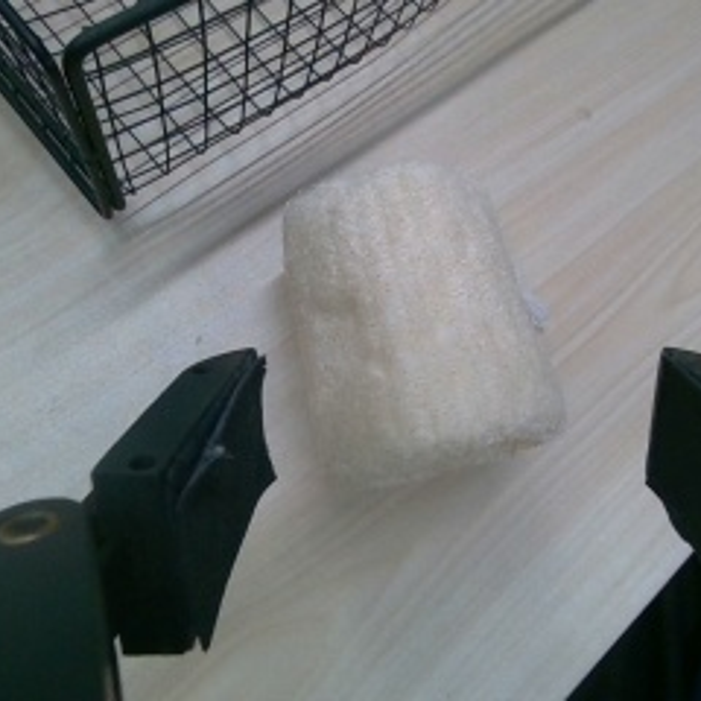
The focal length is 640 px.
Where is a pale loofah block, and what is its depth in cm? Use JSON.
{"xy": [433, 392], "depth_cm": 14.3}
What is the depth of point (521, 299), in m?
0.165
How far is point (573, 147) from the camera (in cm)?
24.9
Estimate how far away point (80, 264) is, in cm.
19.0
